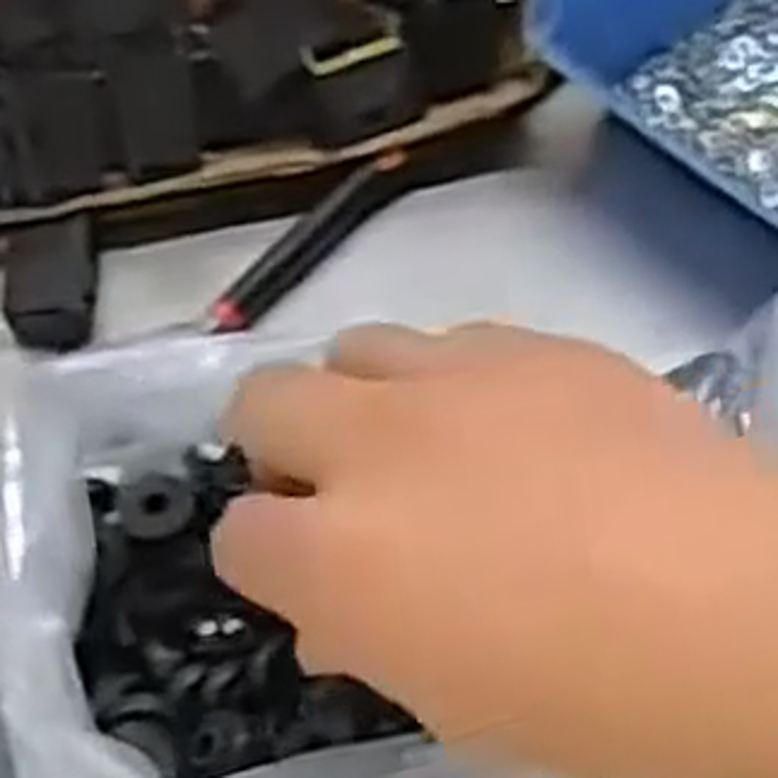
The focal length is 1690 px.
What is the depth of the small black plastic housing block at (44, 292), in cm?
47.5
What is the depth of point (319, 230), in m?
0.478
